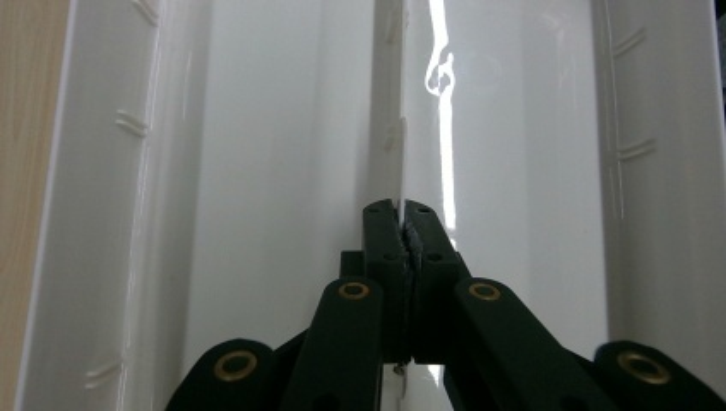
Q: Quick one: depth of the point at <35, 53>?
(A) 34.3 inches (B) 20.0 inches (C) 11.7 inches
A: (C)
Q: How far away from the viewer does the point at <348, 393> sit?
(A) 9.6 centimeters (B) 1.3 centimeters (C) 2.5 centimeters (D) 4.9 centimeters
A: (D)
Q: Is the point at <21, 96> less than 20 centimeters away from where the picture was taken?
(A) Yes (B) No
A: (B)
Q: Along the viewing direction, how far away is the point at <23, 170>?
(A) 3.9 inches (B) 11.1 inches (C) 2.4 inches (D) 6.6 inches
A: (B)
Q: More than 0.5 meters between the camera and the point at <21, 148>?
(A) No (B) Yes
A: (A)
